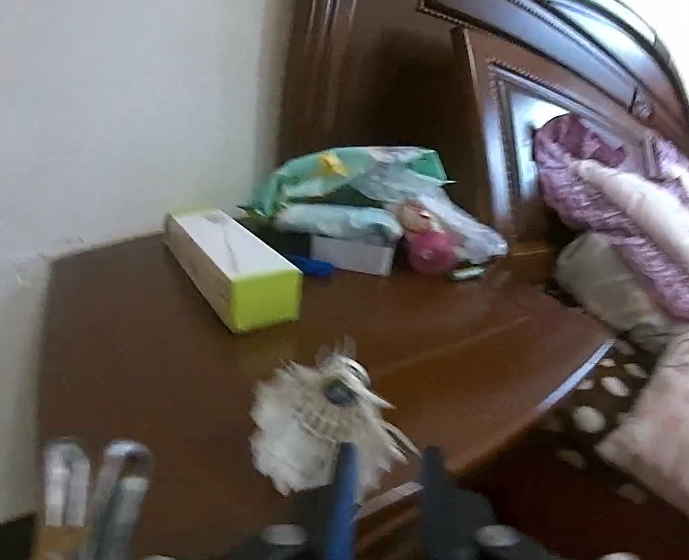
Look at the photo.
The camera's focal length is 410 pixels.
distance from camera to pixel x=106, y=396 (mm):
212
viewer distance to pixel x=264, y=80 (mm):
448
pixel x=264, y=80 ↔ pixel x=281, y=302 distance (mm):
308
camera-to-pixel x=675, y=444 distance (mm):
246
excess range of pixel x=518, y=312 relative to pixel x=393, y=354 (mm):
75
